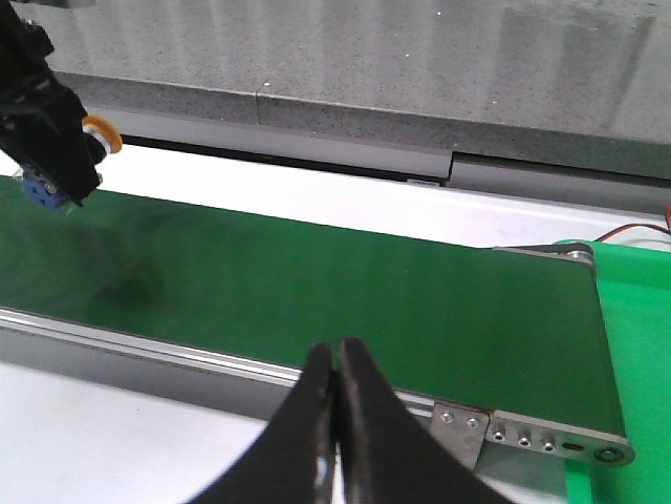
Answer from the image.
What is the distance between the camera and the button at (104, 133)?
=> The depth is 14.8 inches.
Of pixel (565, 369) and pixel (129, 281), which lies nearer to the camera?
=> It's pixel (565, 369).
So is pixel (156, 111) further from the camera than 55 inches, would you say?
=> No
How far from the camera would you say pixel (475, 248) is?
=> Close to 16.8 inches.
How far back from pixel (457, 142) is pixel (274, 24) along the optical axis?
=> Roughly 8.0 inches.
